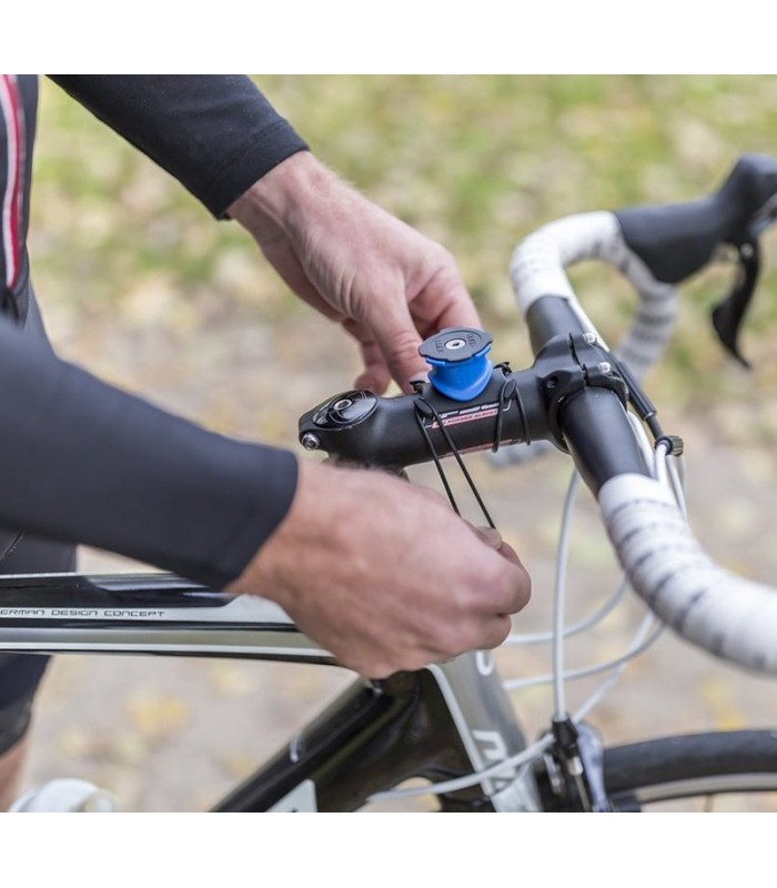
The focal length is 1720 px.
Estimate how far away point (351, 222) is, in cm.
117.4
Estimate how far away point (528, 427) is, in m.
1.05
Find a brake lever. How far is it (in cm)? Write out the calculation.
Position in the image: (739, 294)
Edges: (726, 350), (759, 220)
Apparent size = sqrt((759 - 726)^2 + (350 - 220)^2) = 134 px
Real size: about 10.0 cm
Distance from the camera = focal length * real size / apparent size = 1720 * 10.0 / 134 = 128.4 cm
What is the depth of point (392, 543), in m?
0.93
